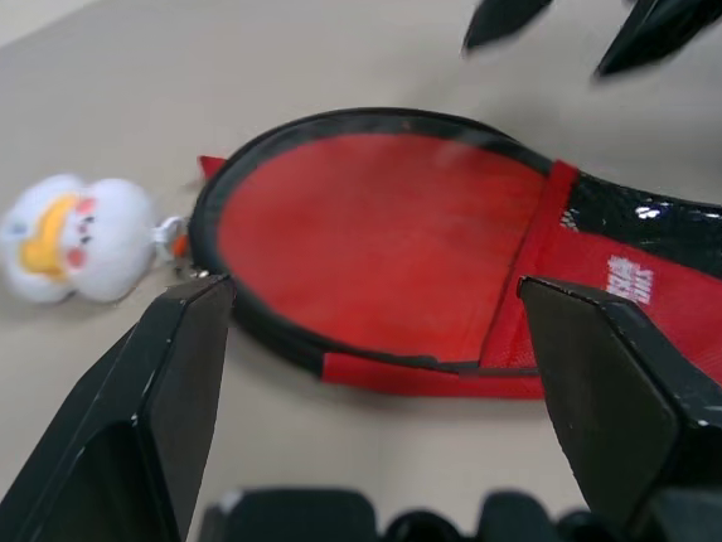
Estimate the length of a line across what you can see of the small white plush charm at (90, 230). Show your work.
True size: about 5.0 cm
Edges: (90, 184), (90, 298)
Apparent size = 298 - 184 = 114 px
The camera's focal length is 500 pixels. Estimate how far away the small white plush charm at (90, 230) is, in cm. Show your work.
Distance from the camera = focal length * true size / apparent size = 500 * 5.0 / 114 = 21.9 cm
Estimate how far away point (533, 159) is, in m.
0.260
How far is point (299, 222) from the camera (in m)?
0.236
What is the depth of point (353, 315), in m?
0.194
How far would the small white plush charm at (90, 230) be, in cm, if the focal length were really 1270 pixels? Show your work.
Distance from the camera = focal length * true size / apparent size = 1270 * 5.0 / 114 = 55.7 cm
